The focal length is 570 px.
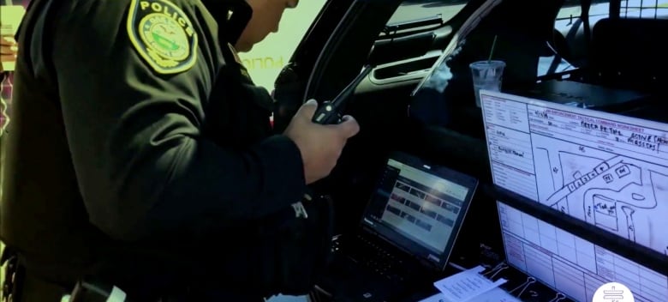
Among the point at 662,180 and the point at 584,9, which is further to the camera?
the point at 584,9

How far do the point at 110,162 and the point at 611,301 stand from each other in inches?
27.1

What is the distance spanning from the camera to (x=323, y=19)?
125 centimetres

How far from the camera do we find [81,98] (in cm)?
62

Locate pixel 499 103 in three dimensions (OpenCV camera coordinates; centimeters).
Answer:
(26, -7, 89)

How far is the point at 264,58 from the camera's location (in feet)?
9.16

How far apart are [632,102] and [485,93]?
1.60ft

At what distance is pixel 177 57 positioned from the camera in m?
0.66

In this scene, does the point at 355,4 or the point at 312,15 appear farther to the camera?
the point at 312,15

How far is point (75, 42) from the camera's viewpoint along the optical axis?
24.6 inches

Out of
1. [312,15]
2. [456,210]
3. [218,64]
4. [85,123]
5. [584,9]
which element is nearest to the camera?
[85,123]

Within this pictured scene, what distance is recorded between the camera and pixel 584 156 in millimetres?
781

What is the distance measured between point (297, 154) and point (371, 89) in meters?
0.58

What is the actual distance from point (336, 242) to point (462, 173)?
32 centimetres

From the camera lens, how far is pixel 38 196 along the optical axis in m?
0.77

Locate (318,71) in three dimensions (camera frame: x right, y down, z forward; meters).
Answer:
(-0.03, -0.17, 1.20)

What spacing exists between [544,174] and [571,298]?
218mm

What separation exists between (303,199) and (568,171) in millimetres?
401

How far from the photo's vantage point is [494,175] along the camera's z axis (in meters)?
0.96

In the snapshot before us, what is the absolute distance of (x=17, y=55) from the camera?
29.4 inches

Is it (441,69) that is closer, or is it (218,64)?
(218,64)

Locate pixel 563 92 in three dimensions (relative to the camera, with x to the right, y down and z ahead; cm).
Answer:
(53, -13, 130)

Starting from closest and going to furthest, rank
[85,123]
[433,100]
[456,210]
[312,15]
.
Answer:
[85,123] → [456,210] → [433,100] → [312,15]
